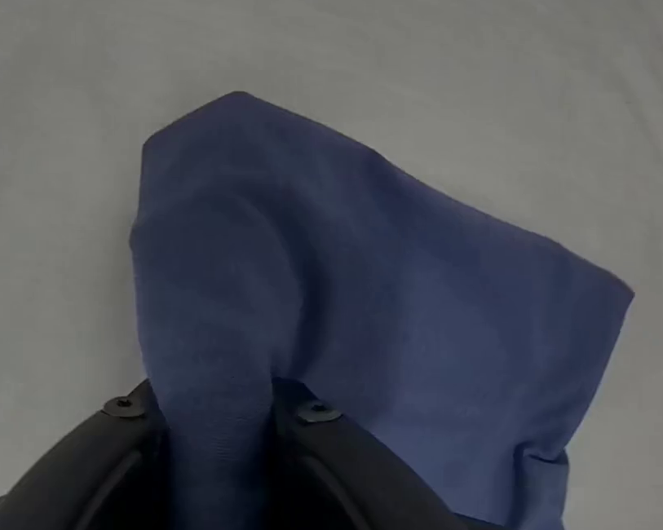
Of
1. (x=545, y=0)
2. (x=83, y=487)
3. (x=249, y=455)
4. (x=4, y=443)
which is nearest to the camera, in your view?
(x=83, y=487)

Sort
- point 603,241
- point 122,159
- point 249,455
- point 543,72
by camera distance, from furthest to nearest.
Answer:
point 543,72, point 603,241, point 122,159, point 249,455

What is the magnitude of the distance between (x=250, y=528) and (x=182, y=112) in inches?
7.44

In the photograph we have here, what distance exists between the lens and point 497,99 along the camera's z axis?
0.276 m

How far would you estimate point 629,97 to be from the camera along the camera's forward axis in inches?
12.82

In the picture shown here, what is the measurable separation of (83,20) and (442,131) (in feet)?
0.711

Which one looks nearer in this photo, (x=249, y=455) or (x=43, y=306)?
(x=249, y=455)

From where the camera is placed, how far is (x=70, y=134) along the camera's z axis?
192 millimetres

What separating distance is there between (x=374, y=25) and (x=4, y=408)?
288mm

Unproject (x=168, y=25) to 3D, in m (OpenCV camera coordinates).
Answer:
(-0.089, -0.134, 0.224)

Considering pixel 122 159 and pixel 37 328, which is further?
pixel 122 159

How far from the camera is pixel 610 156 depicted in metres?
0.295

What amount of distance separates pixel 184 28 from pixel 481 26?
208 mm

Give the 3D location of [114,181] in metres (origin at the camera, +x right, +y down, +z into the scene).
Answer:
(-0.099, -0.037, 0.193)

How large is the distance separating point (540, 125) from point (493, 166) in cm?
5.9

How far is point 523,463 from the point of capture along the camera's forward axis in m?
0.192

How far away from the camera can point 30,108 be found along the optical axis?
18.8 centimetres

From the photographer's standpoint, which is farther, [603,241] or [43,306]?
[603,241]

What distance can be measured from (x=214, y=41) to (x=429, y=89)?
129 millimetres

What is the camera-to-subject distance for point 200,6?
23.4 cm

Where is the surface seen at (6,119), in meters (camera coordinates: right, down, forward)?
(-0.160, -0.068, 0.182)

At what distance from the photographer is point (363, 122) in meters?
0.241

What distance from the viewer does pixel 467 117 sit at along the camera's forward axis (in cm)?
26.4
